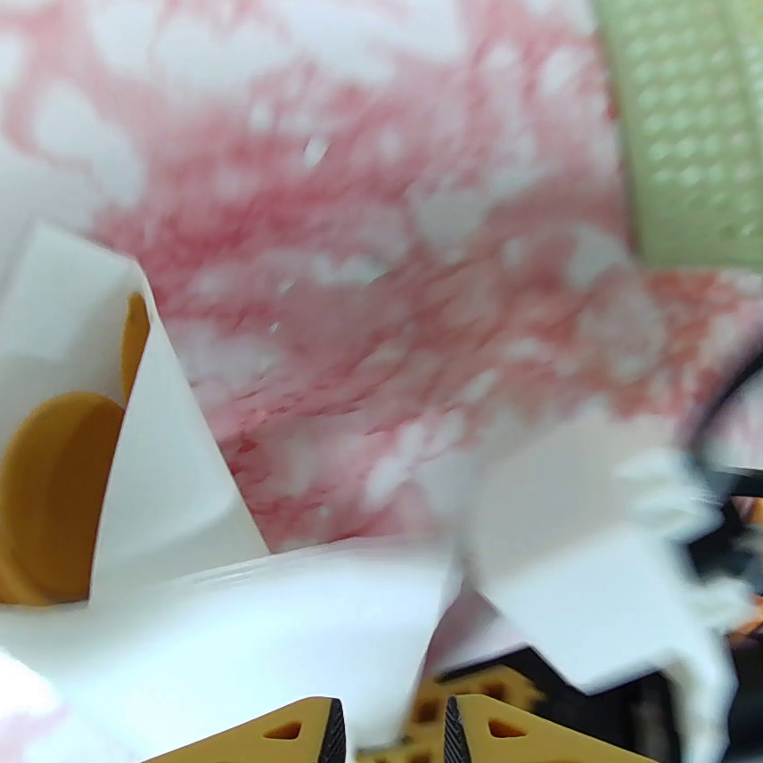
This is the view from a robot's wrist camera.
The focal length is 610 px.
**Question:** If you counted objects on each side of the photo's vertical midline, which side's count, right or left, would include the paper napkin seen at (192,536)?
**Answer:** Left

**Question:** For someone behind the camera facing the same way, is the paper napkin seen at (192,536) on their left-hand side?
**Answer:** Yes

